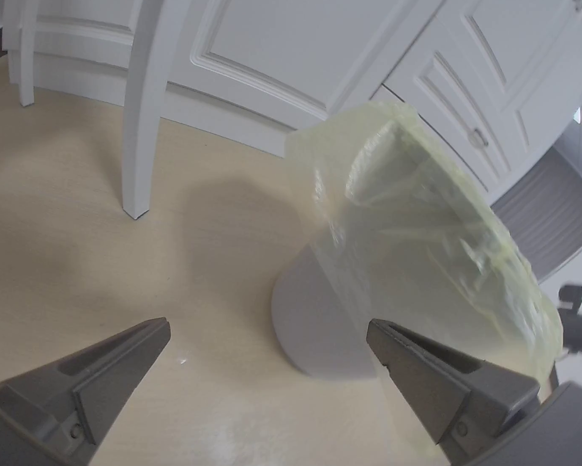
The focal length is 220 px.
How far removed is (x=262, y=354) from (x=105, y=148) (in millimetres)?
375

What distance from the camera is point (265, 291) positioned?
0.279 m

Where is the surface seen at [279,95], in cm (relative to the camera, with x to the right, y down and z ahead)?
(-1.9, -26.7, 37.8)

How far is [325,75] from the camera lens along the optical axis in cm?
35.5

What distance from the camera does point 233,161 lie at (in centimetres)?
40.7

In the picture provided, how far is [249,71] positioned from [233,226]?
11.13 inches

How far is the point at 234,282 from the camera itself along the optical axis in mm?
264

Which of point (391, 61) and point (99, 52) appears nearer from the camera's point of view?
point (99, 52)

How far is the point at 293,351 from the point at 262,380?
4.7 cm

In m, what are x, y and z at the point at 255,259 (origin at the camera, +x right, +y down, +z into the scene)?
(-0.050, 0.037, 0.302)

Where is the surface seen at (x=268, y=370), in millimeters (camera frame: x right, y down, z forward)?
(-23, 154, 224)

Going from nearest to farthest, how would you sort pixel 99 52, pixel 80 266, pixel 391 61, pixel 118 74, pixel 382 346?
1. pixel 382 346
2. pixel 80 266
3. pixel 99 52
4. pixel 118 74
5. pixel 391 61

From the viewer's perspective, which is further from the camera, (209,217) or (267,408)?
(209,217)

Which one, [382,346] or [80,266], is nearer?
[382,346]

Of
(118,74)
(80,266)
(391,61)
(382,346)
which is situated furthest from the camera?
(391,61)

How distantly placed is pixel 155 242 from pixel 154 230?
0.66 inches

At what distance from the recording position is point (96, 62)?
23.2 cm

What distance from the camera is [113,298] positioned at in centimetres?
17.6

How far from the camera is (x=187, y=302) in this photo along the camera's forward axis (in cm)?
21.9

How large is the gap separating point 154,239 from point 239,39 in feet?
1.138

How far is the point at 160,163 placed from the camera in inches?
11.98

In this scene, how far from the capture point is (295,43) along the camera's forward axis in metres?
0.299

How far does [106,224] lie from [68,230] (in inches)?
1.83
